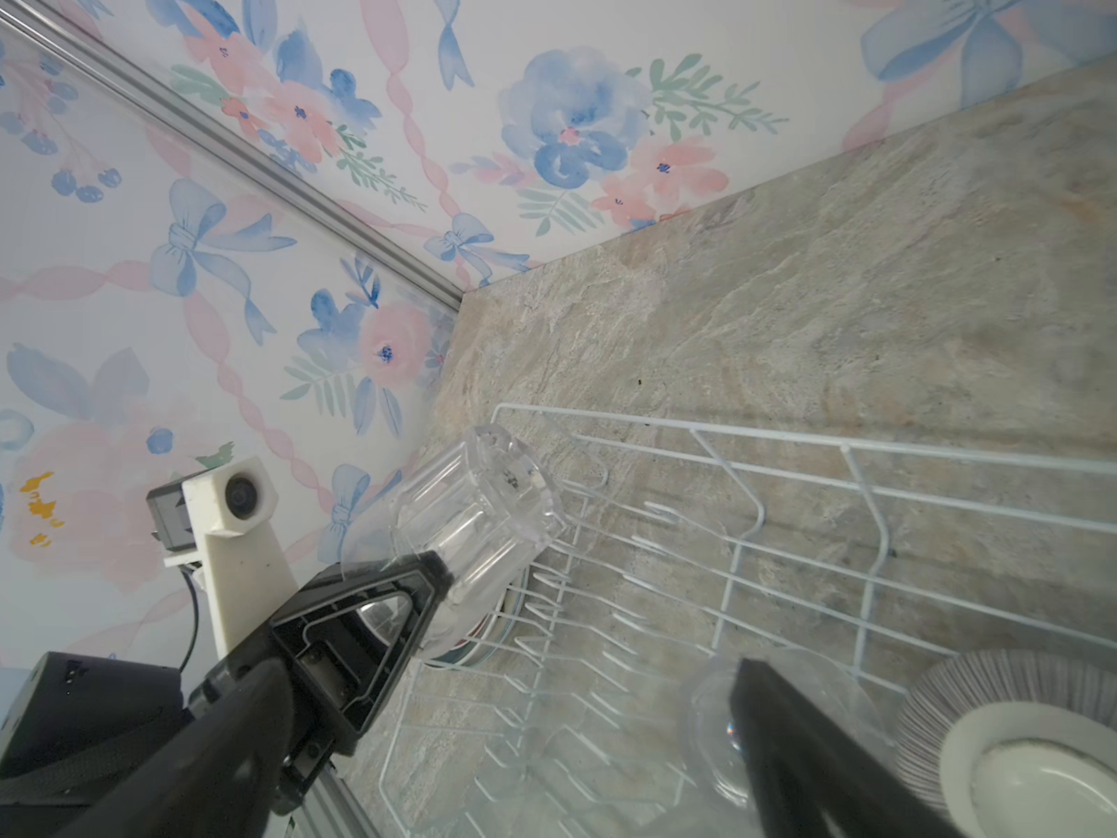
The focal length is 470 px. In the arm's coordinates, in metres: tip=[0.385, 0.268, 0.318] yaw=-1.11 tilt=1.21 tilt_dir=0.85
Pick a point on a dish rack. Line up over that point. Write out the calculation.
Dish rack: pixel (879, 554)
Going straight down, the gripper lands at: (872, 723)
Gap right in the picture ≈ 0.036 m
Gap up in the picture ≈ 0.082 m
Picture right, in the arm's axes = (cos(yaw), sin(yaw)) = (cos(-1.11), sin(-1.11)) = (0.445, -0.896)
Picture up, in the arm's axes = (-sin(yaw), cos(yaw)) = (0.896, 0.445)
Move = gap right × picture right + gap up × picture up = 0.036 × (0.445, -0.896) + 0.082 × (0.896, 0.445) = (0.089, 0.004) m
Goal = tip + move = (0.385, 0.268) + (0.089, 0.004) = (0.474, 0.272) m
Distance to move = √(0.089² + 0.004²) = 0.089 m
Lined up before moving (within 0.02 m)? 0.089 ≥ 0.02, so no
